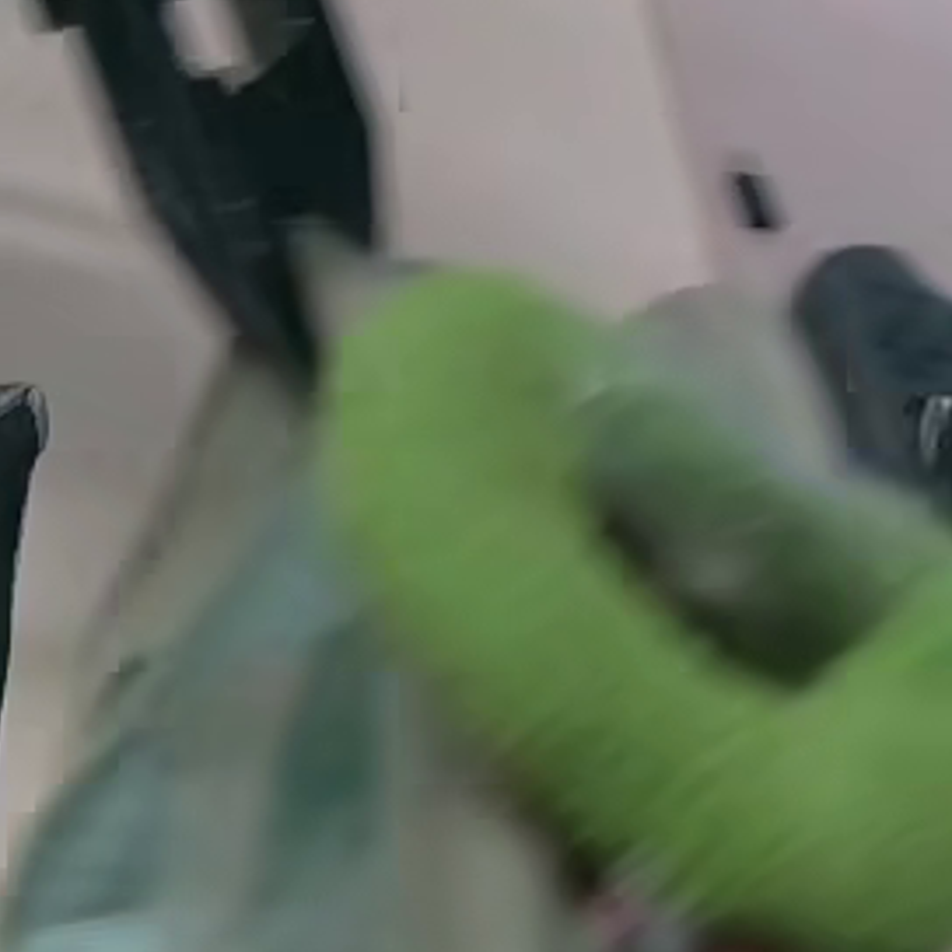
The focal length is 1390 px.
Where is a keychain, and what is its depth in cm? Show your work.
Location: (684, 663)
Opposite edges: (548, 818), (790, 445)
Apparent size = sqrt((790 - 548)^2 + (818 - 445)^2) = 445 px
Real size ≈ 3.6 cm
Distance = focal length * real size / apparent size = 1390 * 3.6 / 445 = 11.2 cm
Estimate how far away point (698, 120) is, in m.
0.499
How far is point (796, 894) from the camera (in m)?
0.097
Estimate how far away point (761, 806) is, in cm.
9.9
